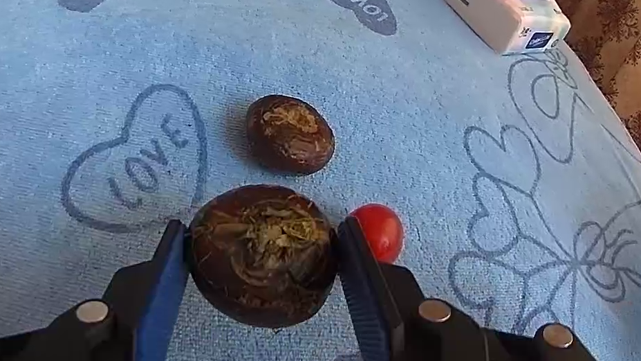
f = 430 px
Would a gripper entering from the left border of the photo reach the tissue box at (515, 21) sooner than one entering from the right border?
Answer: no
Which side of the image centre has room free of the tissue box at (515, 21), right or left?
Answer: left
Coming at the red tomato at (380, 224) from the side opposite the dark brown fruit at (261, 262): is that the left or right in the camera image?
Answer: right
